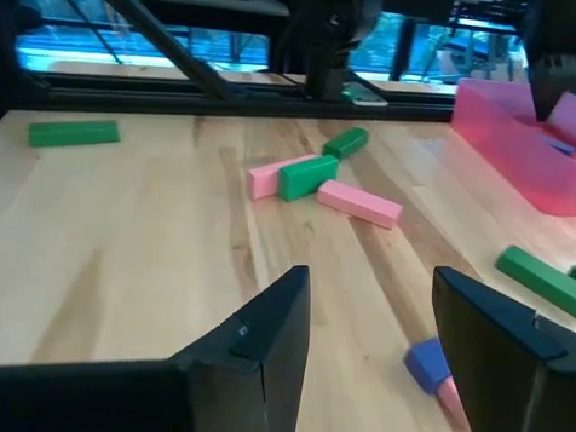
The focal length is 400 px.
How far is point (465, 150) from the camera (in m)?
0.52
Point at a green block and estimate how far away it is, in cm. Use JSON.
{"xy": [531, 272], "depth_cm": 31.0}
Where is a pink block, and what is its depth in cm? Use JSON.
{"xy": [349, 200], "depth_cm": 35.5}
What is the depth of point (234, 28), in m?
0.80
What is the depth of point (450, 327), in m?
0.09
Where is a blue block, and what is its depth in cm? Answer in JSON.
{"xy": [426, 366], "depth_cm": 22.4}
